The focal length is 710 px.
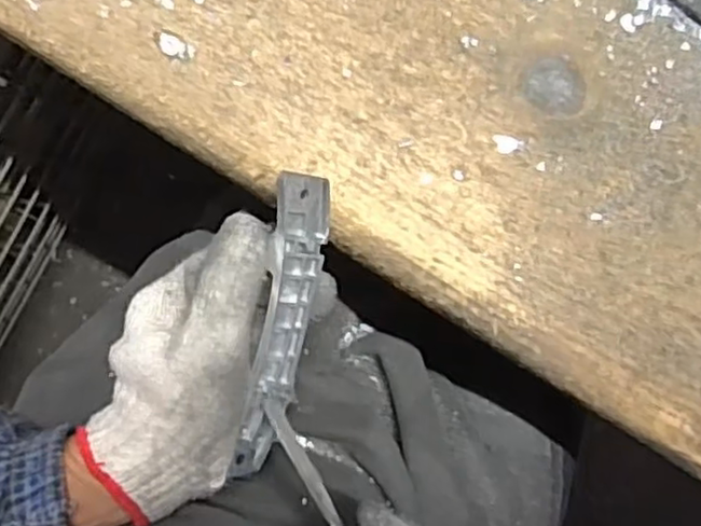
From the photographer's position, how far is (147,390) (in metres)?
0.330

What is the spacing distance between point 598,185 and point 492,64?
8.4 cm

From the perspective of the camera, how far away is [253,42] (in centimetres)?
34.4

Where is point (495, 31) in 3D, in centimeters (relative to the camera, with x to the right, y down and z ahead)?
(7.3, -11.7, 36.1)

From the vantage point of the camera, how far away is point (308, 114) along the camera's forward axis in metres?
0.349

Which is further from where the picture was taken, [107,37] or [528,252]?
[528,252]

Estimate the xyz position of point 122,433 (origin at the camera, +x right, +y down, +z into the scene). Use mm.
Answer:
(-108, 81, 337)

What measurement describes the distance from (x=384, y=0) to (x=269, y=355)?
18.5cm

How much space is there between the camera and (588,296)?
372 mm

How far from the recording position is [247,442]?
0.360 metres

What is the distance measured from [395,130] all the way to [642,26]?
14.2 cm

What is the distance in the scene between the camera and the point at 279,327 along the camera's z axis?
354mm

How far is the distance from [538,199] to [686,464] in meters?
0.167

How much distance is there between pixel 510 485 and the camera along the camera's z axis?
0.464m

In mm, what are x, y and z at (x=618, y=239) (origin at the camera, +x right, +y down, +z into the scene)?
(140, -12, 373)

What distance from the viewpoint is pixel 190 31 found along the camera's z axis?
339 millimetres

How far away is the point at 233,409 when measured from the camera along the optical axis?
0.343 meters

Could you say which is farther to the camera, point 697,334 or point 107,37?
point 697,334

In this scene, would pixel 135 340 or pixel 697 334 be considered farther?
pixel 697 334

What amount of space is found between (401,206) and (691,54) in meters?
0.174

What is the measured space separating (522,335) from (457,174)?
9.0 cm
